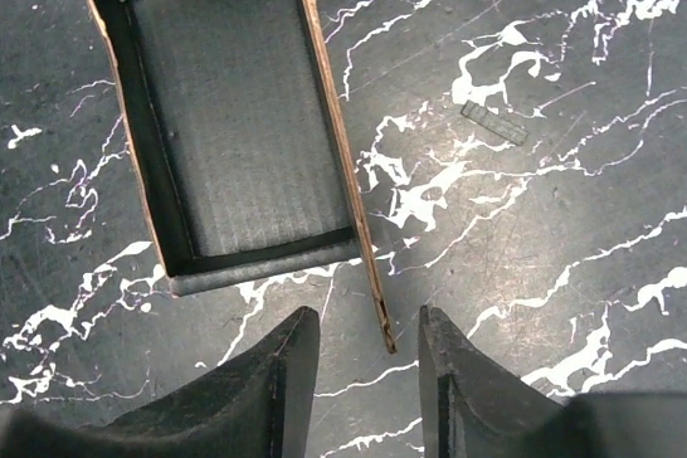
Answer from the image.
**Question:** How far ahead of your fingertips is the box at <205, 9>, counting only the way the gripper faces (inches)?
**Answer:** Close to 5.7in.

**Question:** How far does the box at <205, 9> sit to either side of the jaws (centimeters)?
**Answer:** 7.0cm to the left or so.

